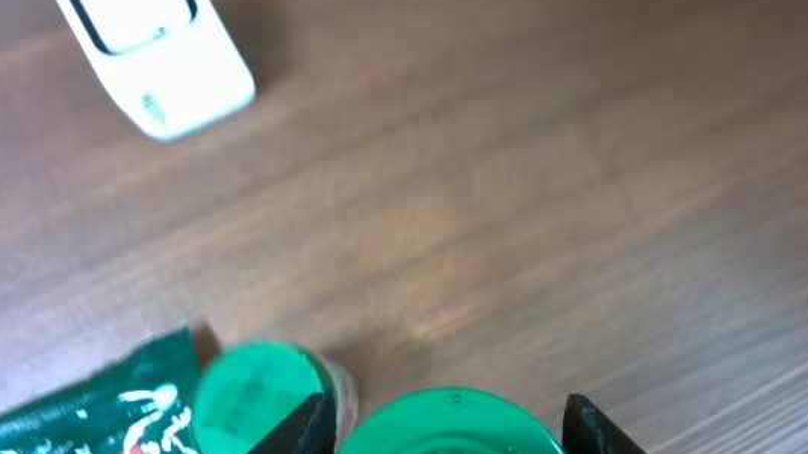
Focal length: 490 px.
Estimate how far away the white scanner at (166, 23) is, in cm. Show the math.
True size ≈ 8.9 cm
Edges: (93, 65), (209, 0)
Size in pixels = sqrt((209 - 93)^2 + (65 - 0)^2) = 133 px
Depth = focal length * true size / size in pixels = 490 * 8.9 / 133 = 32.8 cm
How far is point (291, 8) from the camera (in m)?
0.420
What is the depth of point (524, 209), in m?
0.352
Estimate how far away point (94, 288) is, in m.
0.341
